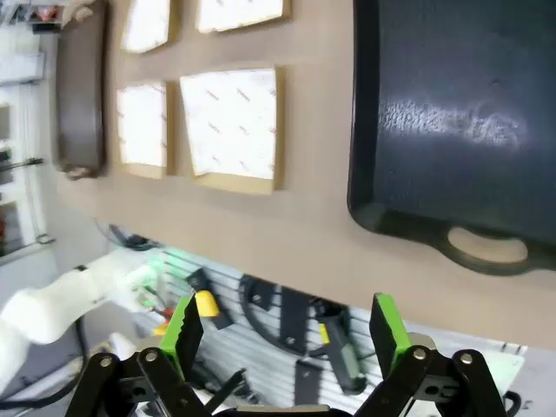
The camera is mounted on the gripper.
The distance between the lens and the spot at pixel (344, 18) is 27.7 cm.
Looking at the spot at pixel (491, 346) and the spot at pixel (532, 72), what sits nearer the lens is the spot at pixel (532, 72).
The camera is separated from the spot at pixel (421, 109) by 26.1 cm.
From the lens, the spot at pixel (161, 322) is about 78.2 cm away.
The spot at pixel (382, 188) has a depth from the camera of 30.1 cm.
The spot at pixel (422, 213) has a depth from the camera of 28.7 cm.
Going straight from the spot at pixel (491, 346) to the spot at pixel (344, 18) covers 52.9 cm.
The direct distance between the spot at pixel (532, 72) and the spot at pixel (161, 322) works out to 90.6 cm.
